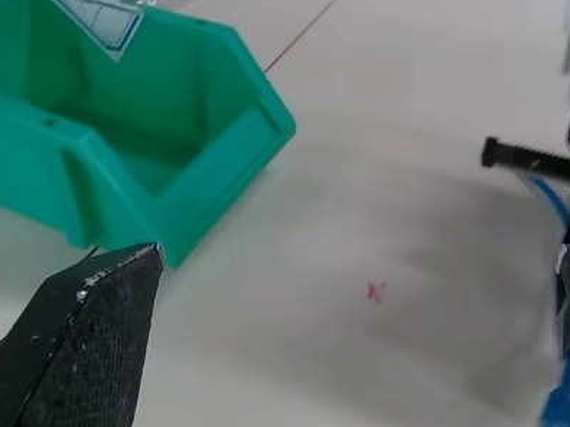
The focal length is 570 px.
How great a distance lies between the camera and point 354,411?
0.213m

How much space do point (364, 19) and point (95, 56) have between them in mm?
244

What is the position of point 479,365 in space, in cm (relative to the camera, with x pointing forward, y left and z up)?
(23.0, -8.0, -6.3)

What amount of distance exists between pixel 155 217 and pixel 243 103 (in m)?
0.089

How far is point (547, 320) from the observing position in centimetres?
24.8

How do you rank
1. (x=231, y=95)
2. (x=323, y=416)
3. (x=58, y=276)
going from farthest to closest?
1. (x=231, y=95)
2. (x=323, y=416)
3. (x=58, y=276)

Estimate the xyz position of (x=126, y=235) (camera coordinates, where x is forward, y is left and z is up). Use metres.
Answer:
(0.248, 0.068, -0.010)

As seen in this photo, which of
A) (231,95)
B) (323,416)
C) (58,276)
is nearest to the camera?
(58,276)

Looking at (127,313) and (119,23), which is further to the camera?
(119,23)

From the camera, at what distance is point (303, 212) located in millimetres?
297

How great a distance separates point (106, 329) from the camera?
0.249 feet

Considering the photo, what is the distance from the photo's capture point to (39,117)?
0.226 metres

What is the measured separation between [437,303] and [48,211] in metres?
0.186

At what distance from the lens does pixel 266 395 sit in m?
0.217

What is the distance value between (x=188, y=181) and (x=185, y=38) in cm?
8.6

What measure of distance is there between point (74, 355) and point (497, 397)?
0.637 ft

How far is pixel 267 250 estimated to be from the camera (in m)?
0.278

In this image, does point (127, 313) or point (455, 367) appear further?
point (455, 367)

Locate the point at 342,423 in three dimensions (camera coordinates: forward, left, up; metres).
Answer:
(0.209, -0.021, -0.078)

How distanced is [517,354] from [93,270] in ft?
0.673

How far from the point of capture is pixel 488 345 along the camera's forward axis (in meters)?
0.238

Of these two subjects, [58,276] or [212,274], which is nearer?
[58,276]

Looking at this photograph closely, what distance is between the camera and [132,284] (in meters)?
0.086
